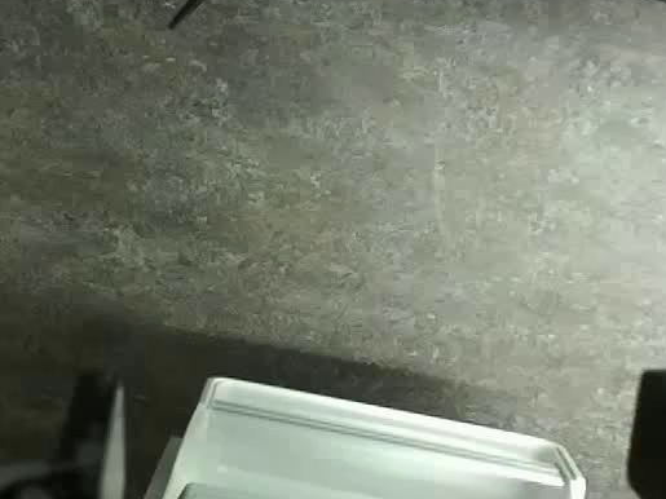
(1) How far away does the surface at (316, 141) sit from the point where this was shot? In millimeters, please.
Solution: Maybe 1409mm.
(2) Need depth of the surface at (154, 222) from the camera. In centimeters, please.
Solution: Close to 144.3cm.
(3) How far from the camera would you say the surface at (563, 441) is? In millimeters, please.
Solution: Roughly 1460mm from the viewpoint.
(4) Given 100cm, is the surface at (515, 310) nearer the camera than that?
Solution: No
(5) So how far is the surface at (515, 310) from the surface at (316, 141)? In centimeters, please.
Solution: Just about 38.2cm.
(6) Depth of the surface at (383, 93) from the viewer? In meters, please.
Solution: Approximately 1.392m.
